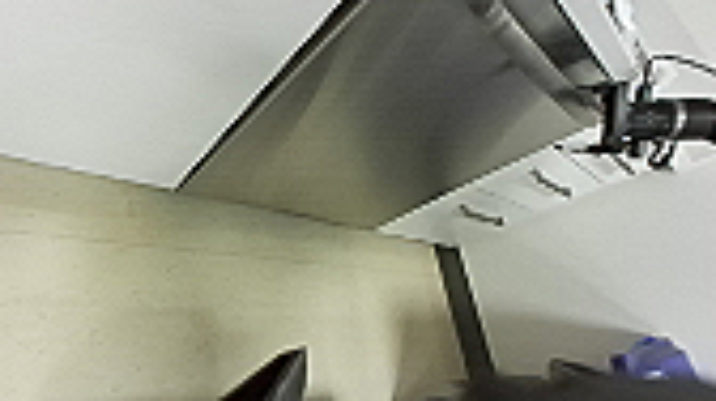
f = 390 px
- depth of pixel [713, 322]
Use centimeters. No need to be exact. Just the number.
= 99
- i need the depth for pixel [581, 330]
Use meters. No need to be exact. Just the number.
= 1.19
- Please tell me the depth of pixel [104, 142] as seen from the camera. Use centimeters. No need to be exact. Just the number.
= 68
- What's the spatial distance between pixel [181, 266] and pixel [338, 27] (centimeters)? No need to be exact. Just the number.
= 66
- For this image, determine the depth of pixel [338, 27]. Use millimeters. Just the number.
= 502
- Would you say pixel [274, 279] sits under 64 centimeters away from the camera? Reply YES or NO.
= NO
